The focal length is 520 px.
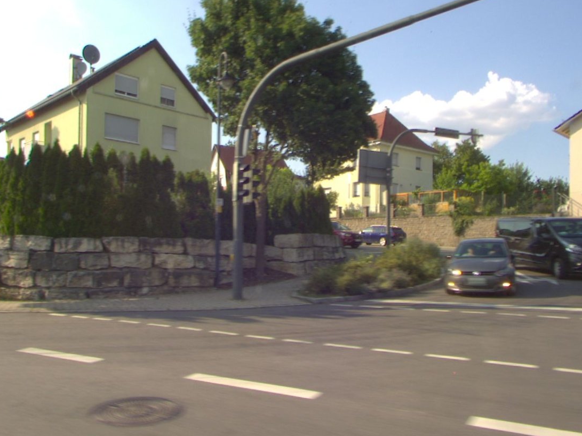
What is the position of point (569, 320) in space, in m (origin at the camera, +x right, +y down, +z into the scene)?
(5.06, 1.81, 10.04)

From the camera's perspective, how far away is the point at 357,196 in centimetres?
5053

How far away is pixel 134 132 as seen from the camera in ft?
105

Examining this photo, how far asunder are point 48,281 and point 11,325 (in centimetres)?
473

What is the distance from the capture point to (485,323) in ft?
32.1

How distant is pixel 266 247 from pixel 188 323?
32.9 feet

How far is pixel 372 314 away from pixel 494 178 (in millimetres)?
39244

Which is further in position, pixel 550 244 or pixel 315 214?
pixel 315 214

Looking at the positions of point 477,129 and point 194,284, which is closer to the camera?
point 194,284

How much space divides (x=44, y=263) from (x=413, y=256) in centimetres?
1190

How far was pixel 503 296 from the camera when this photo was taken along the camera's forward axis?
14075 millimetres

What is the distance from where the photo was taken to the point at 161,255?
15.0 metres

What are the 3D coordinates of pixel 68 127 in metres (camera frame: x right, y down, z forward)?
(-13.74, -5.36, 31.41)

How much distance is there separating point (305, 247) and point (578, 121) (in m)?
26.6

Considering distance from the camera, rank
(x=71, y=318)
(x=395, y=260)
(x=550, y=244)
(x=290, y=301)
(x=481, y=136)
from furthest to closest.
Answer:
1. (x=481, y=136)
2. (x=550, y=244)
3. (x=395, y=260)
4. (x=290, y=301)
5. (x=71, y=318)

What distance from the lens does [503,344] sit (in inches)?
309

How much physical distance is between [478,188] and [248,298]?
38.7 metres

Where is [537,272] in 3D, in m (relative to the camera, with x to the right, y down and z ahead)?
(9.13, 1.97, 20.42)

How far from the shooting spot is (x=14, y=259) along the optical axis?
46.3 ft

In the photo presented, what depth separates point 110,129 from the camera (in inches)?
1213

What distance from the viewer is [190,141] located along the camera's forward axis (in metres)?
35.1

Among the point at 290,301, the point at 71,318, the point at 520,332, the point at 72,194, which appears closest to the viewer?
the point at 520,332

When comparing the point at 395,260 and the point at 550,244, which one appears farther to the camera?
the point at 550,244
